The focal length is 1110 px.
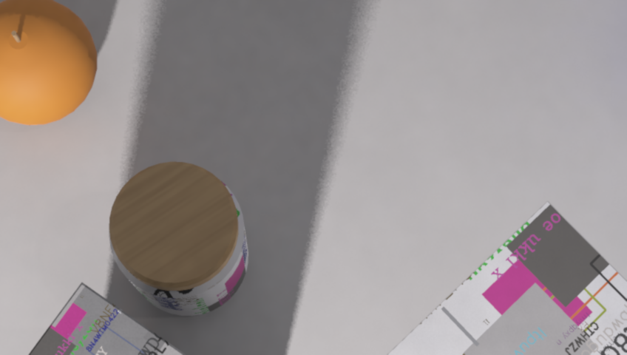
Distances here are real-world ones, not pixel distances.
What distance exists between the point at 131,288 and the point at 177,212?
110 mm

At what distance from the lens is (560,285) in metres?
0.620

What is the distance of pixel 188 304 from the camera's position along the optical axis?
0.556m

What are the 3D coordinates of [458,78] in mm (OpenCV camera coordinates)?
(85, -58, 647)

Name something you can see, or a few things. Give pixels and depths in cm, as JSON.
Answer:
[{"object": "jar", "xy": [180, 238], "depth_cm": 51.6}]

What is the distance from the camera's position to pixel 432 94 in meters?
0.644

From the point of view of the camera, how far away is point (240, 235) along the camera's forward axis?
53.6 centimetres

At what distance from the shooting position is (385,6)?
656 mm

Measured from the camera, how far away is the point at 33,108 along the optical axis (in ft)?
1.922

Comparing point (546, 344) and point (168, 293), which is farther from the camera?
point (546, 344)

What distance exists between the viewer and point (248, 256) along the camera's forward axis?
0.619m

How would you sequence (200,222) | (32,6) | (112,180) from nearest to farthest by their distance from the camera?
(200,222) → (32,6) → (112,180)

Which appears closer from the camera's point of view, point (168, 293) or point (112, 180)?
point (168, 293)

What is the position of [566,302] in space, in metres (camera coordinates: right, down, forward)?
(0.141, 0.070, 0.618)

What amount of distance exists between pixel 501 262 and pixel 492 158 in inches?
2.39

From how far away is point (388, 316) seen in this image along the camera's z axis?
0.613m

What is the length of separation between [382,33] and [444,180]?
95mm

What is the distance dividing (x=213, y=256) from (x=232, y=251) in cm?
1.3
